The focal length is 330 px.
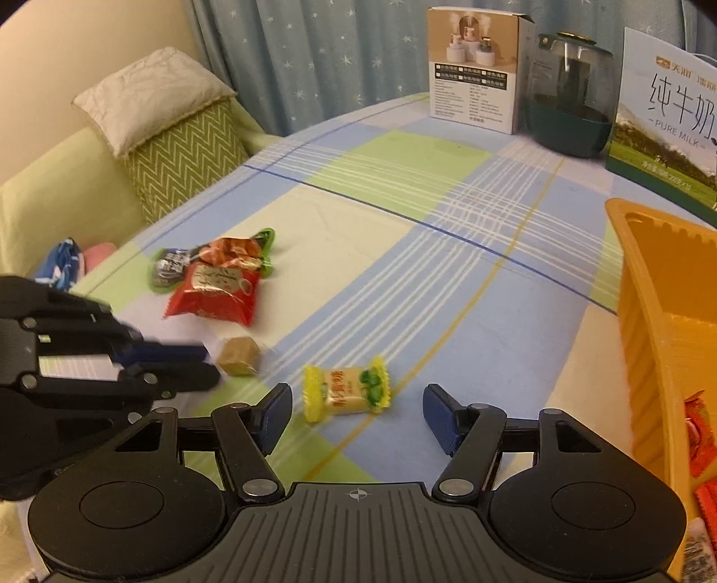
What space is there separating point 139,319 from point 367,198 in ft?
0.752

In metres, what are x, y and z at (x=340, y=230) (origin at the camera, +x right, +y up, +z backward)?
(-0.013, 0.067, -0.274)

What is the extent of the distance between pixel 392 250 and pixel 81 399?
22.0 cm

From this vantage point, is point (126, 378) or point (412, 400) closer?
point (126, 378)

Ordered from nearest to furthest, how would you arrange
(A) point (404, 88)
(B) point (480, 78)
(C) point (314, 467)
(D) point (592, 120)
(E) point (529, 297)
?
(C) point (314, 467) → (E) point (529, 297) → (D) point (592, 120) → (B) point (480, 78) → (A) point (404, 88)

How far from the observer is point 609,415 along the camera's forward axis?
0.140 m

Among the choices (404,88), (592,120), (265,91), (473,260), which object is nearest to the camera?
(473,260)

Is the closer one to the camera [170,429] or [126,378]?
[170,429]

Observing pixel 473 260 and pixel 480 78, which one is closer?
pixel 473 260

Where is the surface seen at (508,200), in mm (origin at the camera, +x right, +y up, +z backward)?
(140, 102, -276)

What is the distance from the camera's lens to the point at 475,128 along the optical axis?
0.410 metres

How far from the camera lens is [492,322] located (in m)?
0.194

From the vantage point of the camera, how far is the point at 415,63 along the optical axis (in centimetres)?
60.9

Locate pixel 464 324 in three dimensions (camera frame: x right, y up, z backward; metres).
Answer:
(0.065, -0.008, -0.196)

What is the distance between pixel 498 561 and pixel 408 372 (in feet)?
0.470

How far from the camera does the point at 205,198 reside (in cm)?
35.5

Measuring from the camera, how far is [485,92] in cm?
36.7

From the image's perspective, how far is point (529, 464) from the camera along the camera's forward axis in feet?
0.420

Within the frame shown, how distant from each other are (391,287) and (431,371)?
68mm

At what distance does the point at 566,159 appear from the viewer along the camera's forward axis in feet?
1.089

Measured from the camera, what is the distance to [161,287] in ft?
0.830

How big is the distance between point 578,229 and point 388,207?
17.3 centimetres

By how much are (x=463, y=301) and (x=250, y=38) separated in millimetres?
1205
